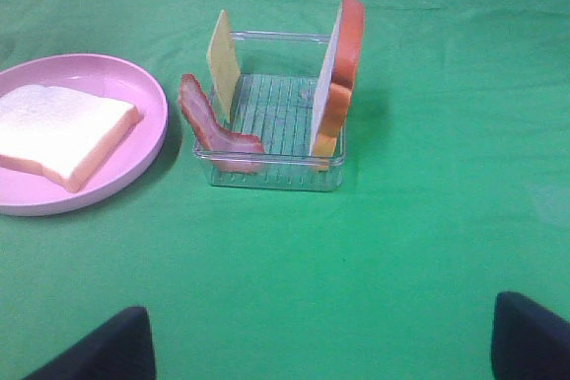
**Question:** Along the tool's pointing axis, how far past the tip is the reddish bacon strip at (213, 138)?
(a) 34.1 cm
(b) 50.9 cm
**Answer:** a

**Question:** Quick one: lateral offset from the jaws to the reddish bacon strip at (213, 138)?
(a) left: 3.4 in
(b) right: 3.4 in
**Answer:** a

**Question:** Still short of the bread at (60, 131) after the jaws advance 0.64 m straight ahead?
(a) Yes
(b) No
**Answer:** b

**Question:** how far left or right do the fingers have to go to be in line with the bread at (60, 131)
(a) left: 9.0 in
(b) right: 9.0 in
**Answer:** a

